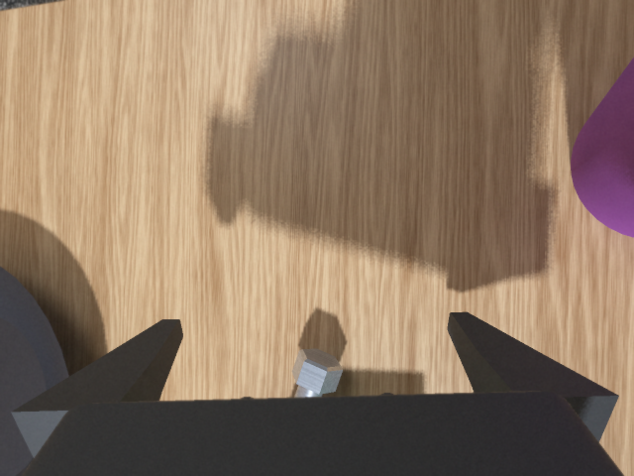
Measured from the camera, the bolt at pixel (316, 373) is 161 mm away.
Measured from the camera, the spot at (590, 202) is 143 mm away.
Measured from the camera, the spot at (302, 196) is 184 mm away.
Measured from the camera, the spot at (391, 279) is 172 mm away.
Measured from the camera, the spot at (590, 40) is 154 mm away.
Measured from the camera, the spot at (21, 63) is 230 mm away.
